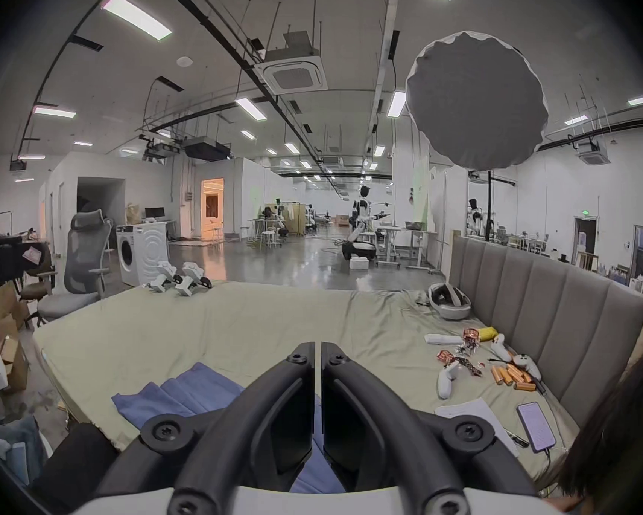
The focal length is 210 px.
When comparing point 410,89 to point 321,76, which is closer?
point 410,89

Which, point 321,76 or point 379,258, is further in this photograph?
point 379,258

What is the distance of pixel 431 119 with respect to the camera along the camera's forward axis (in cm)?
95.1

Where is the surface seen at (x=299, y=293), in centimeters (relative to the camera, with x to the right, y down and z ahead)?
(-12.2, 19.8, 116.0)

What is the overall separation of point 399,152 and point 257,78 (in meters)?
4.272

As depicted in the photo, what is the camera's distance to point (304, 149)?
24.114ft

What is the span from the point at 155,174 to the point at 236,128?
3.325 metres

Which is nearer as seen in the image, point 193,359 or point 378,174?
point 193,359

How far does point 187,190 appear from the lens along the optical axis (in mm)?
6485

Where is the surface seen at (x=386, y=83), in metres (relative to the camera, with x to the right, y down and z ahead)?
(1.842, -4.867, 4.513)

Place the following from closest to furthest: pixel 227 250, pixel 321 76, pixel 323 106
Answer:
pixel 321 76 → pixel 227 250 → pixel 323 106

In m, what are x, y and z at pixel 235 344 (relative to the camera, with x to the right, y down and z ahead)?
(-0.288, 0.293, 0.642)

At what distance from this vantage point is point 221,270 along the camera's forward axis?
3493 millimetres

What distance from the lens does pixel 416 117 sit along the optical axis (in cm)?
99.5

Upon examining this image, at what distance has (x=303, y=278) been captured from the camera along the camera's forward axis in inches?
126.05

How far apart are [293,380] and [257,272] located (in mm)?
3588

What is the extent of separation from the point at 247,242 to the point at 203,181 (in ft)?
9.842

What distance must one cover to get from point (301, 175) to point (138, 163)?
18.854ft

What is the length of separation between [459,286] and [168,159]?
8.783 m

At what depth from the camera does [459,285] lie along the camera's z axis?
0.978 metres

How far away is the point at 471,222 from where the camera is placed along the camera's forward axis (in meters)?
4.154

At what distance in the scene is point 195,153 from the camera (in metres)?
5.869

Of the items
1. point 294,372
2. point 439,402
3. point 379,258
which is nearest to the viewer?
point 294,372
